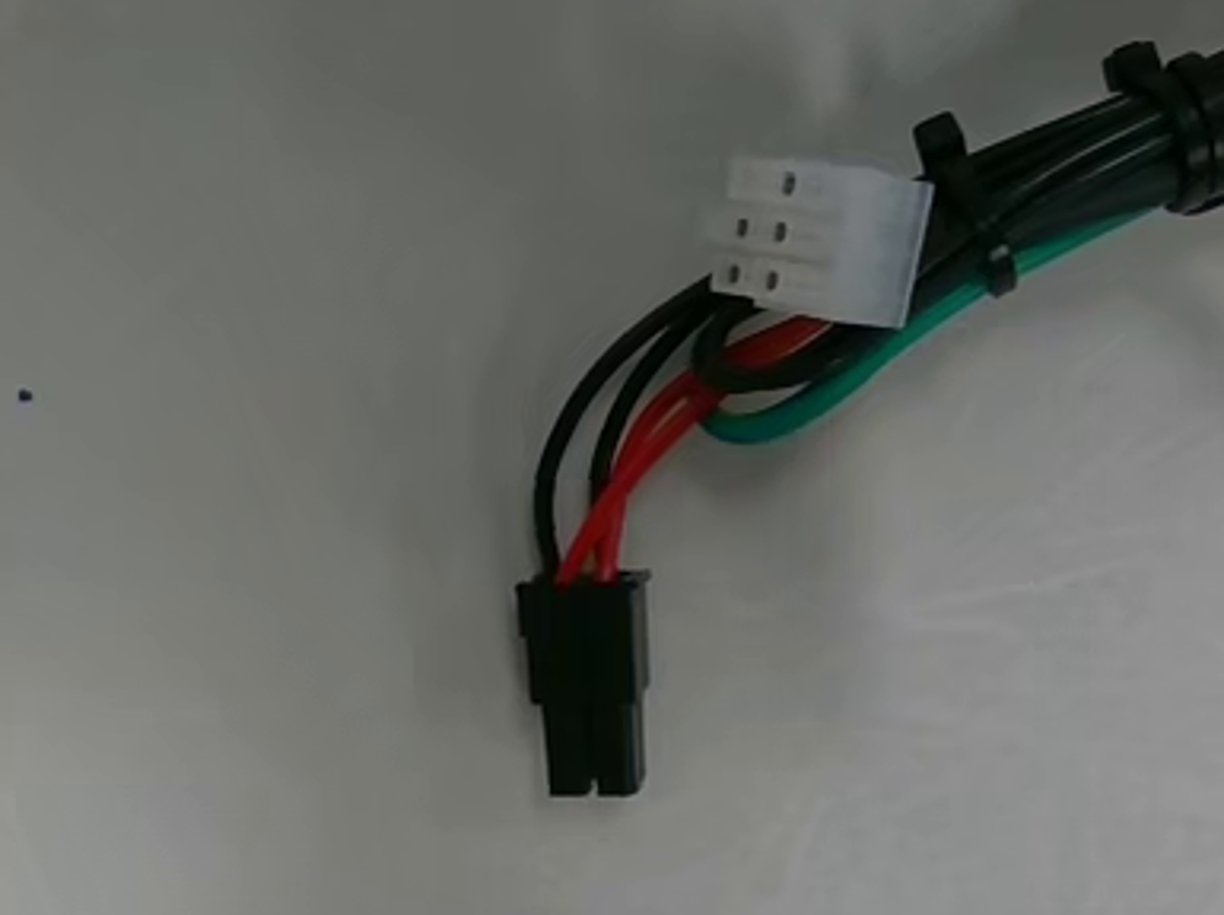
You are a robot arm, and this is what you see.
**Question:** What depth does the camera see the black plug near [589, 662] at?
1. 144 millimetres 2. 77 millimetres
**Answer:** 1

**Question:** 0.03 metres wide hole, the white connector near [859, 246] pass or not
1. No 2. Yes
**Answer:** 2

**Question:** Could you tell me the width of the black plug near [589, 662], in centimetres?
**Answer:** 1.4 centimetres

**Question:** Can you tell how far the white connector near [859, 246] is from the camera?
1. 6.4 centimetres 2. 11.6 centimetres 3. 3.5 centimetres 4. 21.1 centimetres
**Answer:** 2

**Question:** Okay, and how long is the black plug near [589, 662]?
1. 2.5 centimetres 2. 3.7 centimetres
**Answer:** 1

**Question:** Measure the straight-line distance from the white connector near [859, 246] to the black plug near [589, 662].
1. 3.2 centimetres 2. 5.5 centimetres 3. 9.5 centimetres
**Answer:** 2

